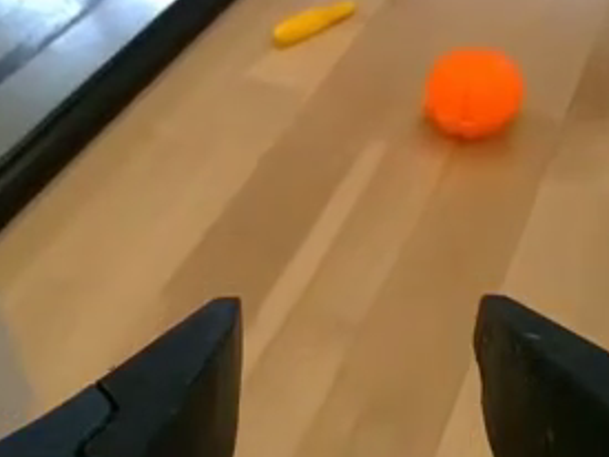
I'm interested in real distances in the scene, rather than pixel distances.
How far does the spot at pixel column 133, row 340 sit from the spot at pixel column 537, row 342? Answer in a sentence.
The estimated distance from the spot at pixel column 133, row 340 to the spot at pixel column 537, row 342 is 25.2 centimeters.
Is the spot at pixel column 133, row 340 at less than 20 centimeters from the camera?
No.
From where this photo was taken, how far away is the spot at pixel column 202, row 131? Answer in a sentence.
The range from the camera to the spot at pixel column 202, row 131 is 40.9 centimeters.
